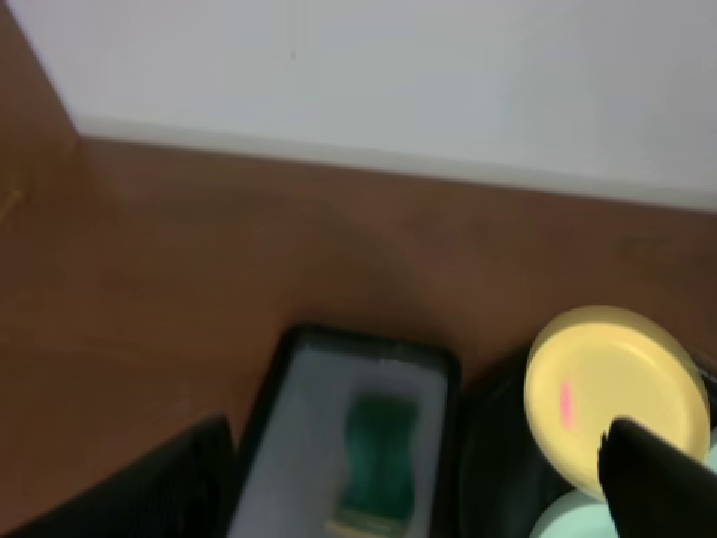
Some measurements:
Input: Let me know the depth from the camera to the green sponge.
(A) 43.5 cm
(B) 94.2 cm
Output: A
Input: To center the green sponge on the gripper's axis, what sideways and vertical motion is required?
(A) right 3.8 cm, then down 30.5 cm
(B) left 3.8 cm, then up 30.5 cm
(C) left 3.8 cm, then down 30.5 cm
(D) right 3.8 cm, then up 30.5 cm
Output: C
